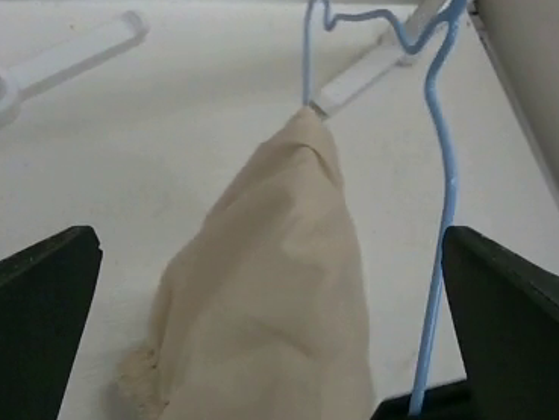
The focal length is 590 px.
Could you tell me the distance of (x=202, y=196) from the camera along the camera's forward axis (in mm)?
612

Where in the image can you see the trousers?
(267, 319)

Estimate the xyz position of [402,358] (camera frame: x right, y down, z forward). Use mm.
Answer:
(126, 151, 612)

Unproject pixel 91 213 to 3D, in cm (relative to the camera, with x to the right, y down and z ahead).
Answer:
(-17.8, 0.2, 56.9)

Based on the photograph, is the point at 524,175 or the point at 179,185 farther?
the point at 524,175

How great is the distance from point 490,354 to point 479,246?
0.023 meters

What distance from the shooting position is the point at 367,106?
2.383ft

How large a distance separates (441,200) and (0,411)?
25.62 inches

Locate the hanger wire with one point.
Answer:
(449, 182)

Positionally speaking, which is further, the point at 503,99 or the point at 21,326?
the point at 503,99

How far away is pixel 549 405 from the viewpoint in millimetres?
91

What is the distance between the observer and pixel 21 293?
109 millimetres

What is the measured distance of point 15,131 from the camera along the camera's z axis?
57.7 cm

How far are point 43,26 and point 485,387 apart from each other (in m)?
0.632

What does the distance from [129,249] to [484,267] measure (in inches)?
19.05

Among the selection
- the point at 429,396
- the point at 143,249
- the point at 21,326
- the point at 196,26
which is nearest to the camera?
the point at 21,326

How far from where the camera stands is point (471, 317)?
0.419 ft

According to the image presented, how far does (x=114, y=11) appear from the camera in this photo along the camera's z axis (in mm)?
666

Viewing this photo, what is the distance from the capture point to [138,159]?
0.605m
